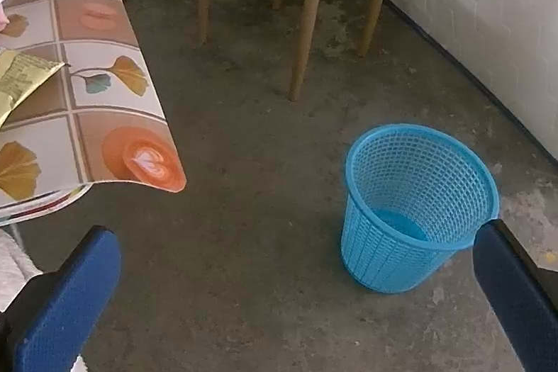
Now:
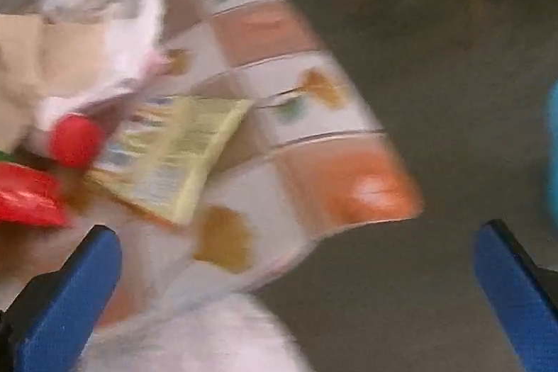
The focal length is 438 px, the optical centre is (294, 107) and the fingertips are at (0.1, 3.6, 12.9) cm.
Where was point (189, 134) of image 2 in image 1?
[8, 80]
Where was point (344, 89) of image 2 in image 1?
[147, 80]
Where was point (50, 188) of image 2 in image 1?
out of view
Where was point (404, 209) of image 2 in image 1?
[171, 181]
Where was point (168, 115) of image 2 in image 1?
out of view
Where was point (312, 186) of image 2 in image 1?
[98, 142]
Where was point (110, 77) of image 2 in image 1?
out of view
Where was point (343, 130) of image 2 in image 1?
[137, 109]
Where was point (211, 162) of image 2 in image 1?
[17, 102]
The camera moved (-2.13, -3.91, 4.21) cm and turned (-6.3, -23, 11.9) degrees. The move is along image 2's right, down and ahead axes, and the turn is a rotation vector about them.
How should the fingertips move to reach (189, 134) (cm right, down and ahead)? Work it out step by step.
Same point in image 1: (8, 80)
Lens distortion: too large to triangulate
Depth by eye: about 27.9 cm
Right of the camera = (x - centre x) * depth / focal length = (189 - 294) * 27.9 / 438 = -6.7 cm
Down from the camera = (y - centre y) * depth / focal length = (134 - 107) * 27.9 / 438 = 1.7 cm
Offset = (right, down, depth) - fingertips = (-6.7, 1.7, 27.9) - (0.1, 3.6, 12.9) = (-6.8, -1.9, 15.0) cm
Would the fingertips close on that exact spot? no
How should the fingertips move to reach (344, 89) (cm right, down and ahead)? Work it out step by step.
Same point in image 1: (147, 80)
Lens distortion: small
Corrected for the turn = (147, 80) rotated by (6.3, 23, -11.9) degrees = (319, 45)
Disparity in y = 45 - 89 = -44 px
Pixels from centre = 45 - 107 = -62 px
Depth = (focal length * move down - pixels from centre * move ahead) / disparity = (438 * (-3.91) - (-62) * 4.21) / (-44) = (-1712.58 - (-261.02)) / (-44) = -1451.56 / (-44) = 33.0 cm
Right of the camera = (x - centre x) * depth / focal length = (344 - 294) * 33.0 / 438 = 3.8 cm
Down from the camera = (y - centre y) * depth / focal length = (89 - 107) * 33.0 / 438 = -1.4 cm
Offset = (right, down, depth) - fingertips = (3.8, -1.4, 33.0) - (0.1, 3.6, 12.9) = (3.7, -5.0, 20.1) cm
Would the fingertips close on that exact spot? no
